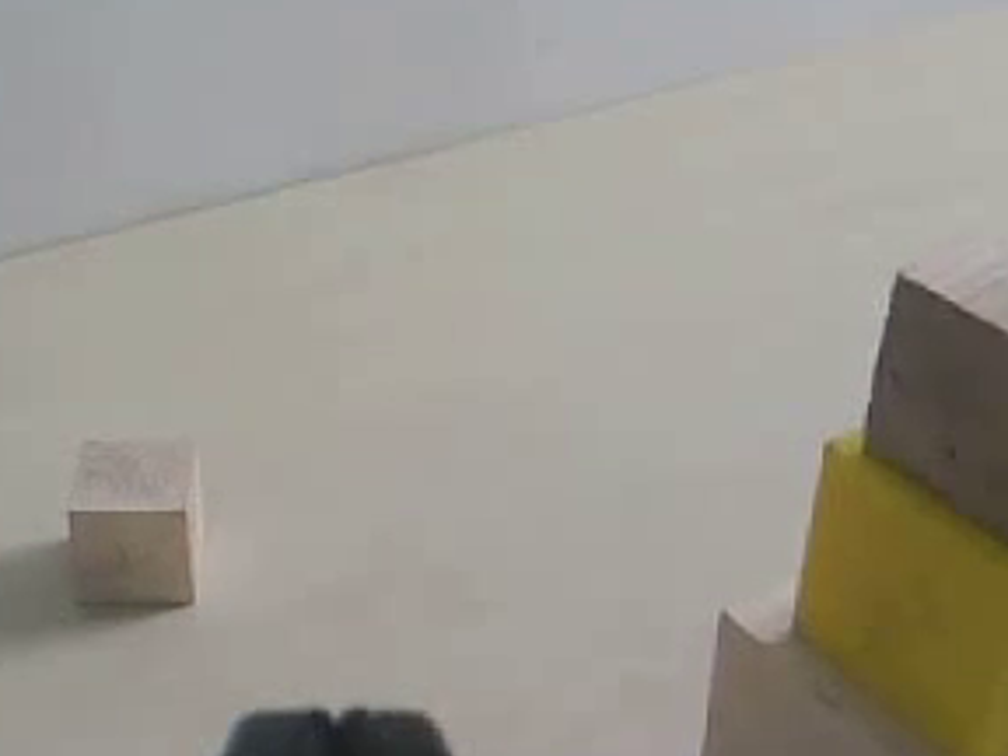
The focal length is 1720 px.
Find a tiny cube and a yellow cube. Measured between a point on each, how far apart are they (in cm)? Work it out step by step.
Tiny cube: pixel (134, 509), depth ≈ 55.0 cm
Yellow cube: pixel (995, 649), depth ≈ 37.6 cm
Gap in the image plane ≈ 20.8 cm
Depth gap = 55.0 - 37.6 = 17.4 cm
Distance = √(gap in the image plane² + depth gap²) = √(20.8² + 17.4²) = 27.1 cm
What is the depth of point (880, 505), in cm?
39.4
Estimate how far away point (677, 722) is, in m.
0.522
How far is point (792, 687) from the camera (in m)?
0.430
